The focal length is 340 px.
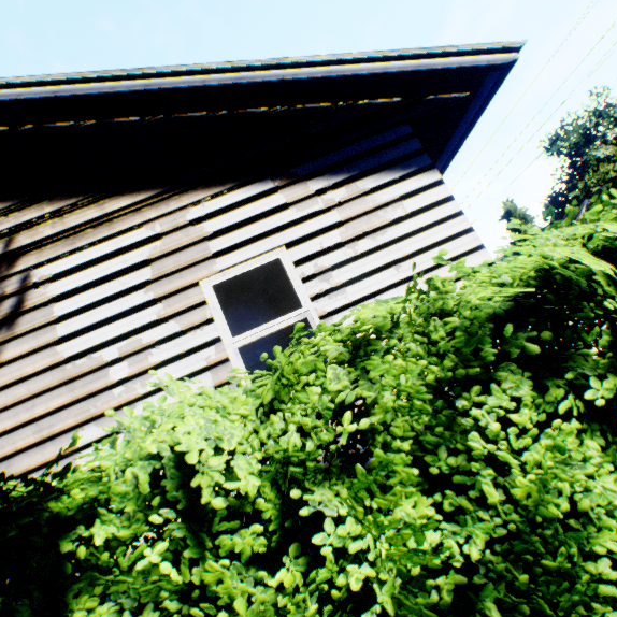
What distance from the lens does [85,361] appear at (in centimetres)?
360

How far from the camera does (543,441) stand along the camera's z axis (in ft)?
5.82

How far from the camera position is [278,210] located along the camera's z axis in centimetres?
404

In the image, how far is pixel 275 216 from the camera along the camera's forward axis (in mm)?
4021

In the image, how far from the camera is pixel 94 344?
11.9 feet

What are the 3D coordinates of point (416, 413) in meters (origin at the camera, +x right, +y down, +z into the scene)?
(0.58, 0.56, 1.86)

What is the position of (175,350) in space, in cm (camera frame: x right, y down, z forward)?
(-142, 45, 364)

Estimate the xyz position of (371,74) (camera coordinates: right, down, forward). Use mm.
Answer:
(713, -2662, 3902)

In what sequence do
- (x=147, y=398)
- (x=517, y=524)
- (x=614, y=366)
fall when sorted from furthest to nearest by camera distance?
(x=147, y=398), (x=614, y=366), (x=517, y=524)

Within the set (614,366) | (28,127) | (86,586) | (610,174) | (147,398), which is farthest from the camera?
(610,174)

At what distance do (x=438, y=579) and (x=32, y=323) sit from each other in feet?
14.1

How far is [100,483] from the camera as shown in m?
1.80

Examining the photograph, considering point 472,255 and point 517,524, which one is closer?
point 517,524

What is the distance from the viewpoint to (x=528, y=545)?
1.52 m

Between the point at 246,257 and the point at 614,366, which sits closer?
the point at 614,366

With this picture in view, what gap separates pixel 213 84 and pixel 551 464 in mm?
4518

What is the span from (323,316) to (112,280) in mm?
2395

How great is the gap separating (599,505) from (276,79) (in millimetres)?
4528

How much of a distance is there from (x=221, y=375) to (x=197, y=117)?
3261 mm

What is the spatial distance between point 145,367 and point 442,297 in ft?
9.93

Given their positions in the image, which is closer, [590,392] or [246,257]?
[590,392]

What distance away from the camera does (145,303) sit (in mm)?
3753

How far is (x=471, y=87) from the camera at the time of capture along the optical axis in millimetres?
4374
